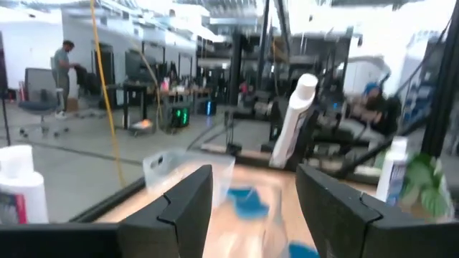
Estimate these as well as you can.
**Would the white bottle near (302, 97) remain out ahead of the end effector after it moves 500 mm forward?**
No.

**Follow the gripper's pointing line: does it get within 43 mm of the white bottle near (302, 97)?**
No.

